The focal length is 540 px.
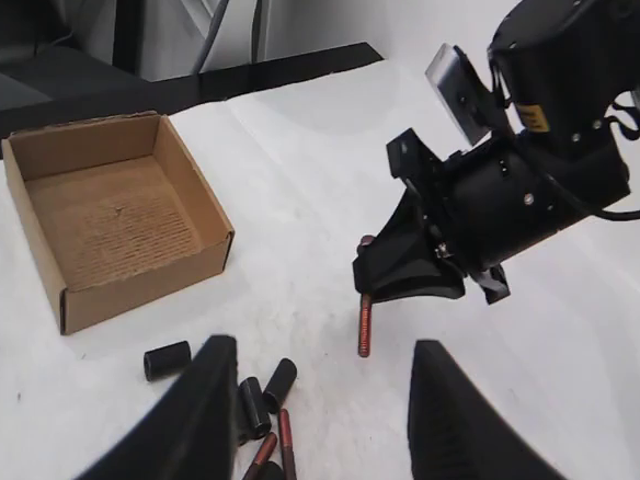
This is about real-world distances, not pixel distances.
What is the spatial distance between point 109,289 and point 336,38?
21.41 inches

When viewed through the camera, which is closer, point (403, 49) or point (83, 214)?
point (83, 214)

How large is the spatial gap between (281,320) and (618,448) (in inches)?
10.89

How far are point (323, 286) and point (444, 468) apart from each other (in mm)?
354

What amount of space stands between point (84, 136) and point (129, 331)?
168 mm

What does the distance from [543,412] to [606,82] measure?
0.919ft

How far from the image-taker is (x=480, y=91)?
28.2 cm

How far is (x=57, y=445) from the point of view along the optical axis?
1.027ft

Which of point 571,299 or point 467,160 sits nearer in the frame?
point 467,160

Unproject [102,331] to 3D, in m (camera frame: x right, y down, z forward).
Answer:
(-0.144, 0.060, 0.363)

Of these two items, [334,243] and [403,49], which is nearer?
[334,243]

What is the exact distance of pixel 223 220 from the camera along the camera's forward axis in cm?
39.9

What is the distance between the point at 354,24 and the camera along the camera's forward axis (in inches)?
28.73

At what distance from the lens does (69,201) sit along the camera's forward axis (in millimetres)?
422

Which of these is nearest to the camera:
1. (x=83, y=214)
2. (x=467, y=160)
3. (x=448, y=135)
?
(x=467, y=160)

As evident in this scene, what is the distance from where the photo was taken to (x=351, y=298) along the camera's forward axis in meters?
0.451

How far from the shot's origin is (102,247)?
0.403 metres

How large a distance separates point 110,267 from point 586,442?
14.87 inches

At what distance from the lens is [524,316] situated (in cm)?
48.8

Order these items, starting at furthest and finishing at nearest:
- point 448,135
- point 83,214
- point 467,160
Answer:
point 448,135
point 83,214
point 467,160

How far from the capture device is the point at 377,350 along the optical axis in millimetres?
426

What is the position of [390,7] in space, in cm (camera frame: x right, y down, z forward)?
(9.0, -29.7, 68.2)

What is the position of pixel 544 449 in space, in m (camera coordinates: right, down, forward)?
(0.034, 0.031, 0.083)
